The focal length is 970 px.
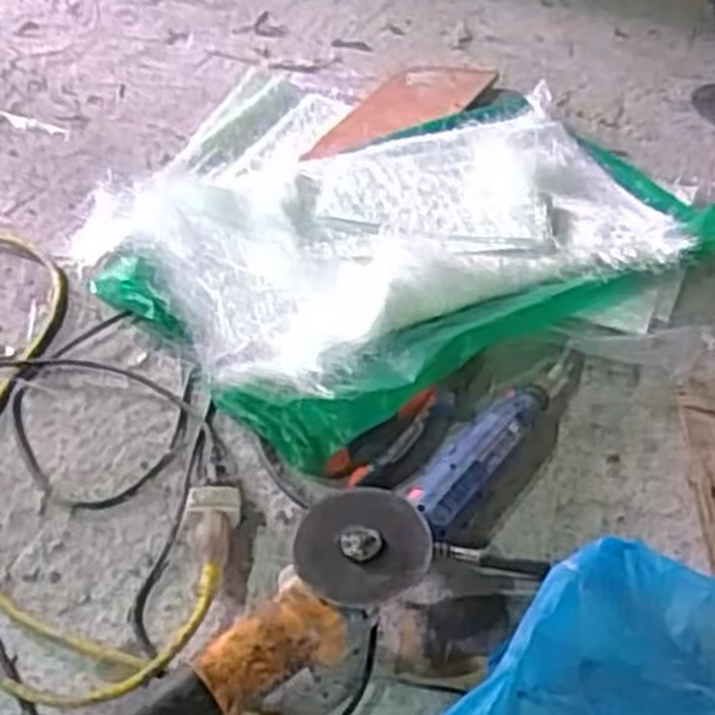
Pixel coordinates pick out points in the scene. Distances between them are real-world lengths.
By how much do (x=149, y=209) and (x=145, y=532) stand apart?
1.283 feet

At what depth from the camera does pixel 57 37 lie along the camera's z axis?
1.39m

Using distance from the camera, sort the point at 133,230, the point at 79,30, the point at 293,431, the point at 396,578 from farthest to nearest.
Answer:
the point at 79,30 > the point at 133,230 > the point at 293,431 > the point at 396,578

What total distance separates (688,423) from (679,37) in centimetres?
72.4

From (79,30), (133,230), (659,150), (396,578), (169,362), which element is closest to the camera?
(396,578)

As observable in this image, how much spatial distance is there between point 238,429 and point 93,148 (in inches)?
19.31

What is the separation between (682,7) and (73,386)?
1.02 metres

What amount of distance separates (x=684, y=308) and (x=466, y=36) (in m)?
0.59

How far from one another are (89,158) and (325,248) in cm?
36.5

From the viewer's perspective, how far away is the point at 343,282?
3.241 feet

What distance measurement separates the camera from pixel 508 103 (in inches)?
48.43

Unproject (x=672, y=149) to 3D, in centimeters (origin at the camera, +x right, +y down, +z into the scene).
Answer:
(40.1, -26.4, 122.0)

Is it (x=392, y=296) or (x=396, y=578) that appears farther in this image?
(x=392, y=296)

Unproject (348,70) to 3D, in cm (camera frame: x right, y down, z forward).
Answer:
(-1.1, -38.6, 134.1)

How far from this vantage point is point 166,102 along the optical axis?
4.215 ft

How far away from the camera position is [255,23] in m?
1.42

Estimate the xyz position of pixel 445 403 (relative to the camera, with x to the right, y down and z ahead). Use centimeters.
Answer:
(8.2, 4.4, 90.4)

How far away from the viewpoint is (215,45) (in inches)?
54.36

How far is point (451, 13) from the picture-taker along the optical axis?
4.662 feet

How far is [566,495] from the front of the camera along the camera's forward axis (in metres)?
0.86

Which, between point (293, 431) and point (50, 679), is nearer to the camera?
point (50, 679)

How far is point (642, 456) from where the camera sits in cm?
88.3

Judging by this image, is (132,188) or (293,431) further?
(132,188)
